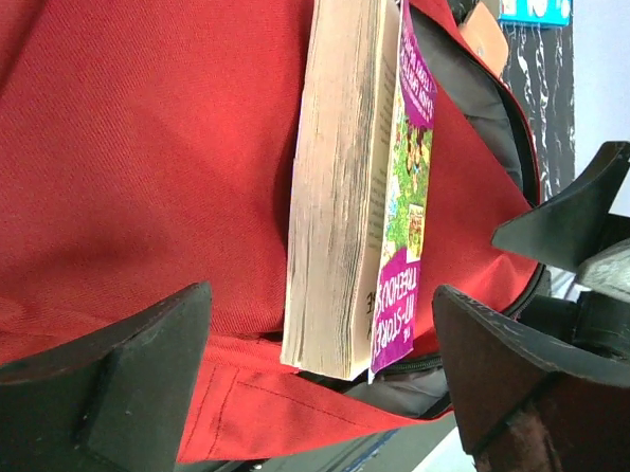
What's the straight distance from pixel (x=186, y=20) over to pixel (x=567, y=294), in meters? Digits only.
0.692
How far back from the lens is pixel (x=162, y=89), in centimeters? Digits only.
17.1
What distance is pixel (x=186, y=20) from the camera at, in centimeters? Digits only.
17.8
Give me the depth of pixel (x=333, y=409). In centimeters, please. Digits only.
27.2
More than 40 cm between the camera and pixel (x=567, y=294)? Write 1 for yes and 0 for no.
1
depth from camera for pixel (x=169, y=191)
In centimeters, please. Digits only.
17.5
